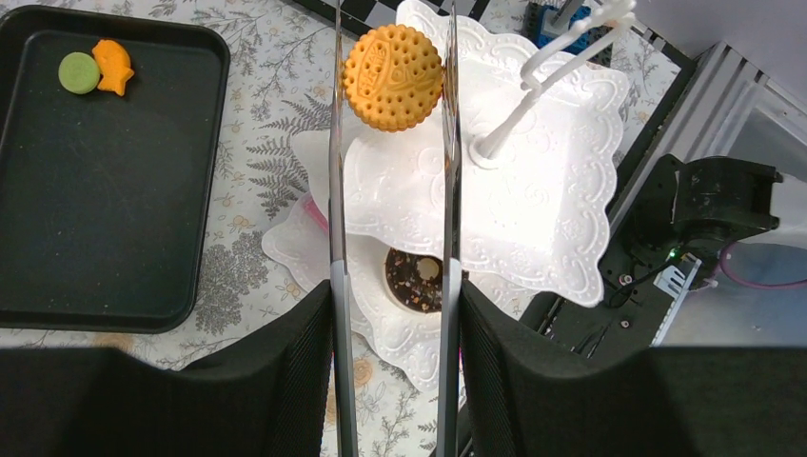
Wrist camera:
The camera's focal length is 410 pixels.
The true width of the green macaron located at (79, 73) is 4.4 centimetres.
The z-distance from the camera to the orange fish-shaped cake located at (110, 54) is 44.8 centimetres.
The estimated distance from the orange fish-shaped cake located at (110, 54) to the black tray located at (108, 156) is 11.3 centimetres.
